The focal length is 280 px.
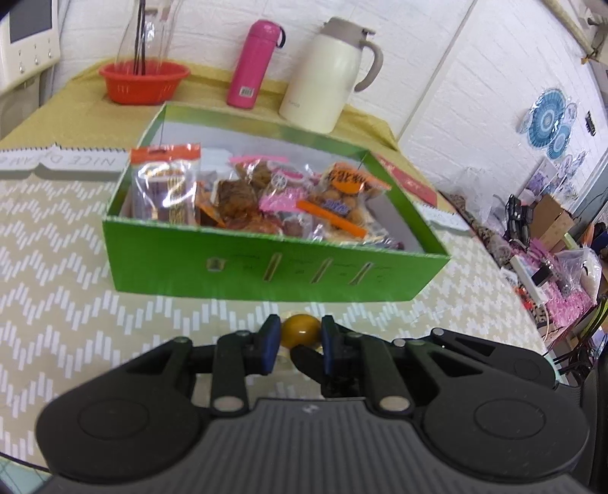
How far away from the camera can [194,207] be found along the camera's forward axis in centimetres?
18.8

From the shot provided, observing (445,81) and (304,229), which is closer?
(304,229)

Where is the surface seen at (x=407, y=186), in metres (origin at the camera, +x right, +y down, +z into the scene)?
(0.191, -0.135, 0.540)

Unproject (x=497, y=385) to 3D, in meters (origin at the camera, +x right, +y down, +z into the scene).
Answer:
(0.050, 0.036, 0.058)

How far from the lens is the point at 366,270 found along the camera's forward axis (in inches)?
8.61

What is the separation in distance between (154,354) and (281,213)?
0.173 m

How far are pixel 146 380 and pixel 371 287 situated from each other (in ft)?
0.670

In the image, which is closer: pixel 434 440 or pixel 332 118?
pixel 434 440

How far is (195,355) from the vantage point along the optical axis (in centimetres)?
8.7

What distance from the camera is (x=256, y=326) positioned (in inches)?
7.84

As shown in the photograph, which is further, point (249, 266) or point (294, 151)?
point (294, 151)

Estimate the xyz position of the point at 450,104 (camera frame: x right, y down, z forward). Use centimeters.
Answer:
(42.3, -45.5, 71.0)

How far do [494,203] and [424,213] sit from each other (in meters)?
0.658

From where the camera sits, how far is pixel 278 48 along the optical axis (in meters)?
0.510

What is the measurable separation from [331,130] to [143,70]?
16.85 inches

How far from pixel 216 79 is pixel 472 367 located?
26.05 inches

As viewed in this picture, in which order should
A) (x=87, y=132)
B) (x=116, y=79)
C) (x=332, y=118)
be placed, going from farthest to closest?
(x=332, y=118) > (x=116, y=79) > (x=87, y=132)

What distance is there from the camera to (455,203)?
0.882 meters

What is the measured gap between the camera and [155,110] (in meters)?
0.386

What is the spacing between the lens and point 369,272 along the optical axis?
8.71 inches

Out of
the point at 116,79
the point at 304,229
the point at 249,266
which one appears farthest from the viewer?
the point at 116,79

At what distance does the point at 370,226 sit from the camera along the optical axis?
0.276m

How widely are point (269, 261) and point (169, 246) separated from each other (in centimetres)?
6.5
